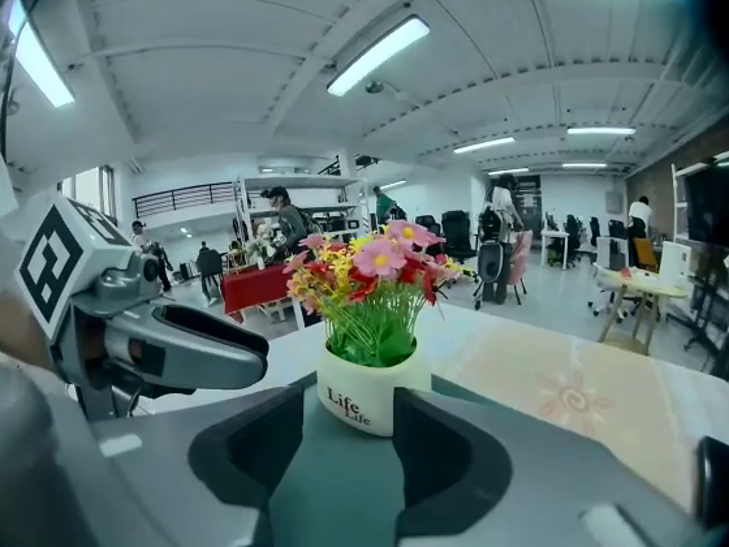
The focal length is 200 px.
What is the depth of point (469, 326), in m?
0.344
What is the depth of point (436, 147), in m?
3.863
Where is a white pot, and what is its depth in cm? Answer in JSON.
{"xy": [356, 395], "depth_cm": 16.7}
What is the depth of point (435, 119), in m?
2.585
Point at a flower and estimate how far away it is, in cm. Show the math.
Position in the image: (376, 258)
Edge pixels: (363, 247), (396, 273)
Size in pixels = √((396 - 363)² + (273 - 247)²) = 42 px
Actual size ≈ 2.8 cm
Distance from the camera = focal length · actual size / size in pixels = 200 · 2.8 / 42 = 13.3 cm
